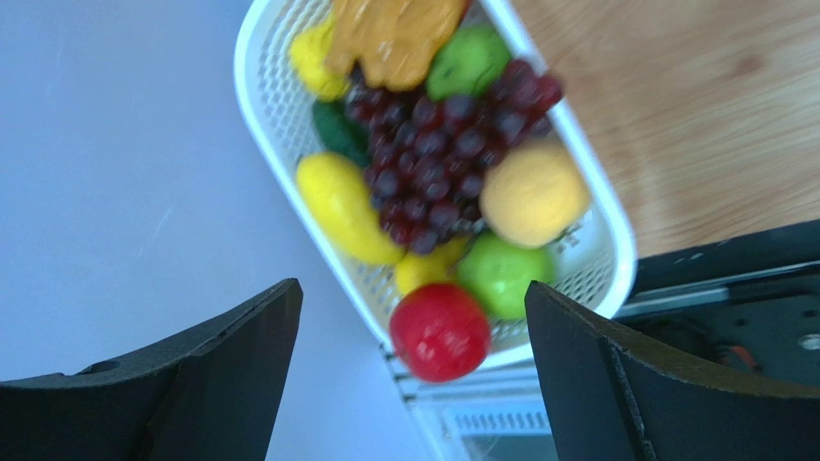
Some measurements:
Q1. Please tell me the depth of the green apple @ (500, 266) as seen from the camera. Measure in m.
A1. Roughly 0.320 m from the viewpoint.

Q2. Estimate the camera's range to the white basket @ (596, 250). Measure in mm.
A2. Maybe 343 mm.

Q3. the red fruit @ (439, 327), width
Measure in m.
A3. That'd be about 0.076 m.

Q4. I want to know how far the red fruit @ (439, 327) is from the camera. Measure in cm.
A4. I'd say 31.4 cm.

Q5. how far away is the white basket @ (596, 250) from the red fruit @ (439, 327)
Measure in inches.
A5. roughly 5.8 in

